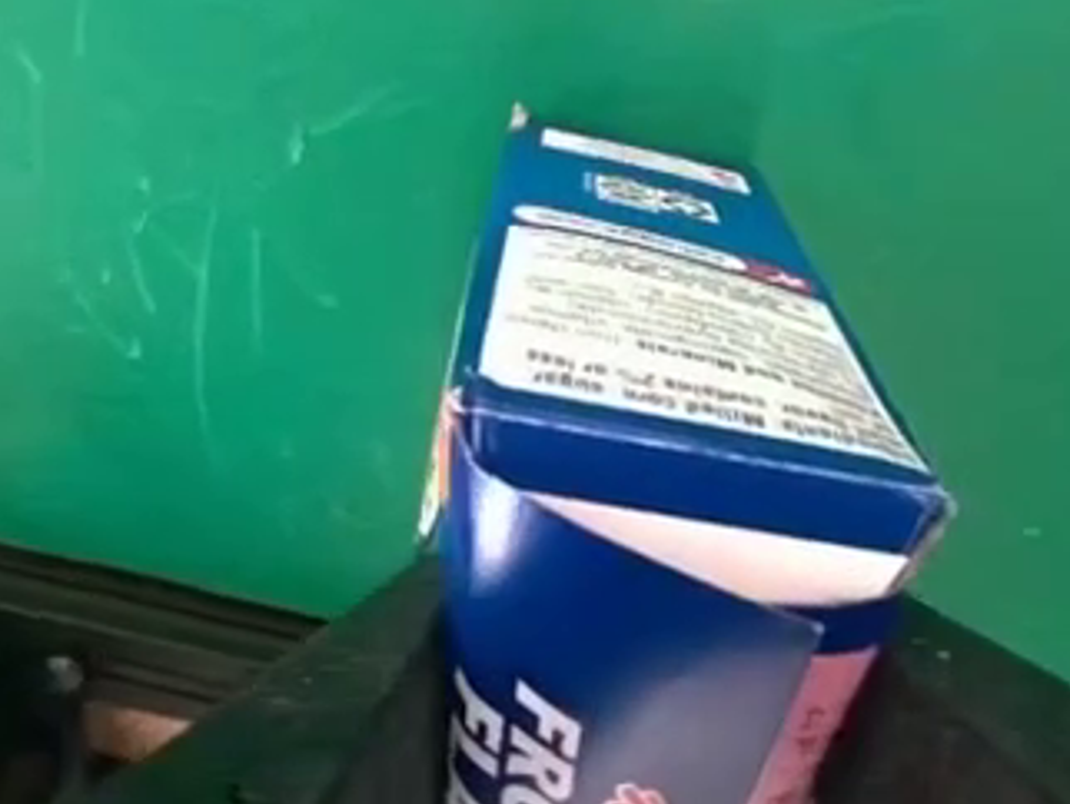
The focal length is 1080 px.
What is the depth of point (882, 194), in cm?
18.5
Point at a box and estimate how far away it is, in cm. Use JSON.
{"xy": [692, 503], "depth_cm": 7.3}
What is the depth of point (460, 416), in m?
0.075
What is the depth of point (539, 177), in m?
0.137
